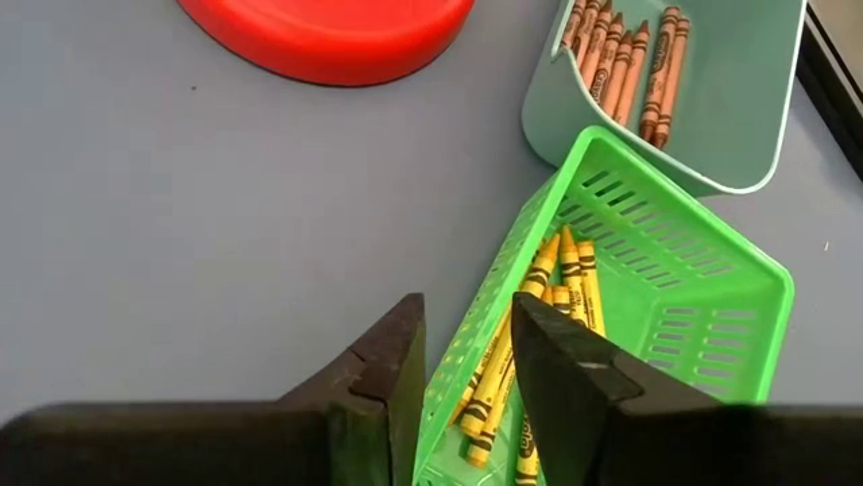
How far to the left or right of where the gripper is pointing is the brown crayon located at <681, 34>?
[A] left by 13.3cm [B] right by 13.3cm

B

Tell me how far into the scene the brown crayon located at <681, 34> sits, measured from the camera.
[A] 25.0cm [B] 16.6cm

A

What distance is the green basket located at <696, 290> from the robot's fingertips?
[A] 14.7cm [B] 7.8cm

A

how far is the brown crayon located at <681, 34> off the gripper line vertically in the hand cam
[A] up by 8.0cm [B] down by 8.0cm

A

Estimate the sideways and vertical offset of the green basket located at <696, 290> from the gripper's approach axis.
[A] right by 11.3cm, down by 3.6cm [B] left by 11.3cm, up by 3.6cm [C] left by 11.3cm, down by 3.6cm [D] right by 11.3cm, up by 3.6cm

A

